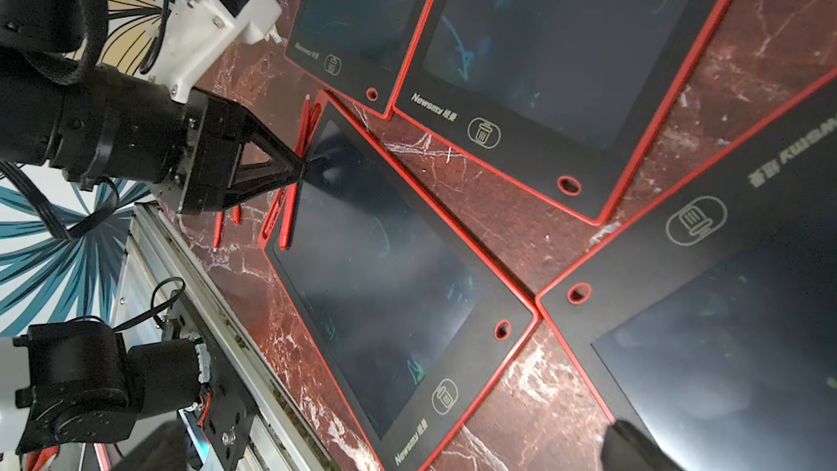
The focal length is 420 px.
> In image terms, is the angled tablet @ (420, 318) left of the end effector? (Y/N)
N.
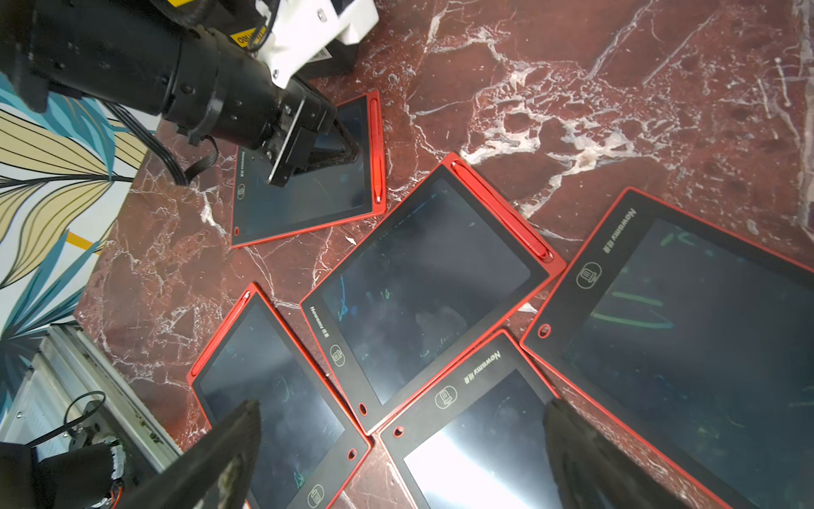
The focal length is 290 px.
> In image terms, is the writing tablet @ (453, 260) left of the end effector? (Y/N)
N.
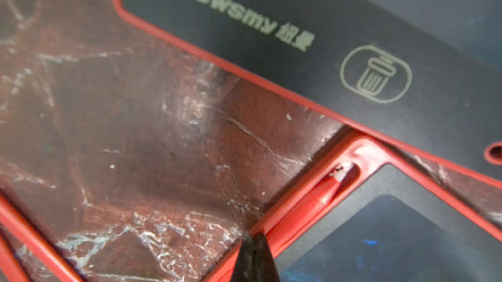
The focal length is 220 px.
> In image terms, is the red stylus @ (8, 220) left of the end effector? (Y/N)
Y.
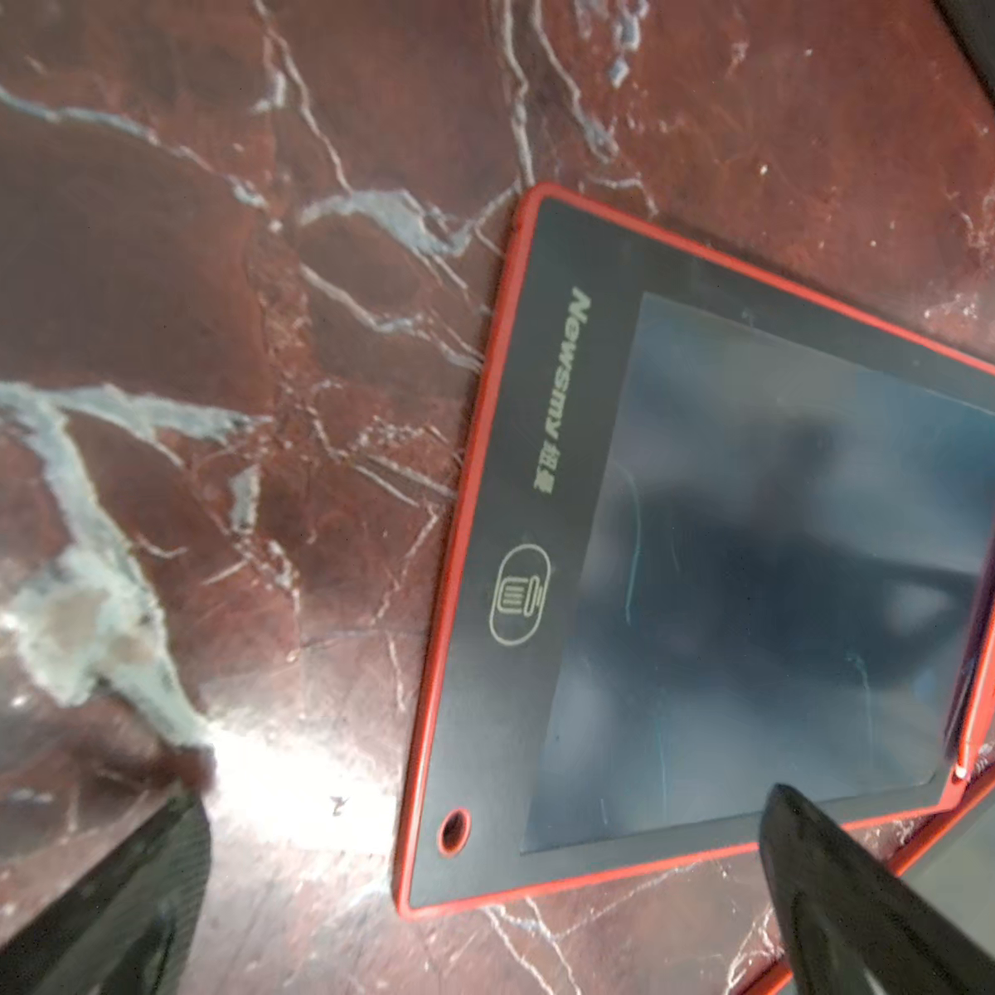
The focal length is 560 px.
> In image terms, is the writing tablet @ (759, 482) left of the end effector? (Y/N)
N.
